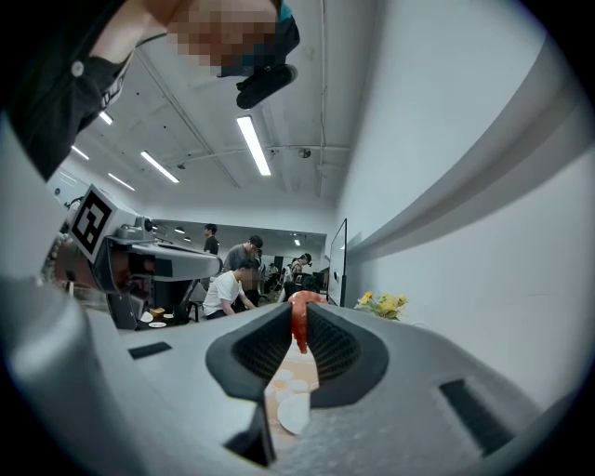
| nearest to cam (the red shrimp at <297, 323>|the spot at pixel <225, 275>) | the red shrimp at <297, 323> |
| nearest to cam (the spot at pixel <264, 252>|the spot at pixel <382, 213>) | the spot at pixel <382, 213> |
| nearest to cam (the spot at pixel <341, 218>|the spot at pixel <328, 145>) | the spot at pixel <328, 145> |
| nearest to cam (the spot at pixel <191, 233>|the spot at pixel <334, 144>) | the spot at pixel <334, 144> |
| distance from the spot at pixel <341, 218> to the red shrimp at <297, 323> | 2.55 m |
